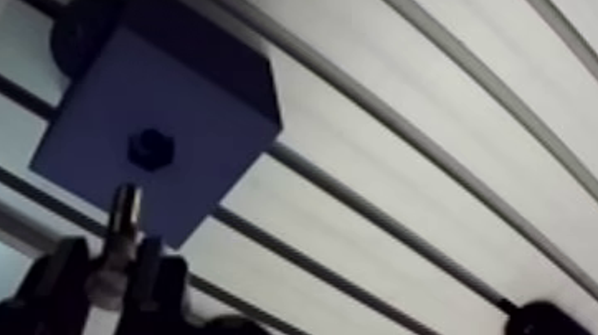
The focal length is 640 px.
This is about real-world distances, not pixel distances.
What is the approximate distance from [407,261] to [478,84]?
0.121 m

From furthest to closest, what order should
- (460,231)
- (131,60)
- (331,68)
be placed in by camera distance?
(460,231) > (331,68) > (131,60)

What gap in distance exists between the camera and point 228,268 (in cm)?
37.1

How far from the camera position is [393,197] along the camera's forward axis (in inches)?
14.00

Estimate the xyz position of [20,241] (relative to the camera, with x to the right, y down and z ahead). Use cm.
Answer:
(-15.9, 4.2, 33.6)

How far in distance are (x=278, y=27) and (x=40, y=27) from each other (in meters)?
0.115

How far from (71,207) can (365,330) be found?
0.206m

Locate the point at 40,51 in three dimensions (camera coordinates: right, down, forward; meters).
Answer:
(-0.125, -0.058, 0.288)

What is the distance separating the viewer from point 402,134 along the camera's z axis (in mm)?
345

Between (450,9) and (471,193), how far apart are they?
0.376ft

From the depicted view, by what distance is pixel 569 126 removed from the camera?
1.125 feet

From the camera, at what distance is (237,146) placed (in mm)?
247

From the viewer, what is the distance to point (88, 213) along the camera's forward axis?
1.116 feet

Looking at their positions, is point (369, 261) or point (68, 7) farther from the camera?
point (369, 261)

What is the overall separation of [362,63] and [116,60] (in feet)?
0.434

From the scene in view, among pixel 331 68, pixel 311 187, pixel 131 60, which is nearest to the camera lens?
pixel 131 60

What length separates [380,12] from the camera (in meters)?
0.298

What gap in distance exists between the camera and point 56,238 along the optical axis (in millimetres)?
349

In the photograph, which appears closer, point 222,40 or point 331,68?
point 222,40

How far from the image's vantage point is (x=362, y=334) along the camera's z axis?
1.359ft

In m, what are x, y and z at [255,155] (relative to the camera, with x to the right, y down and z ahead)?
(-0.017, -0.005, 0.250)

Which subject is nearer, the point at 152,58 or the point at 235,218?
the point at 152,58

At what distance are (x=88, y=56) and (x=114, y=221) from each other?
10.4 cm
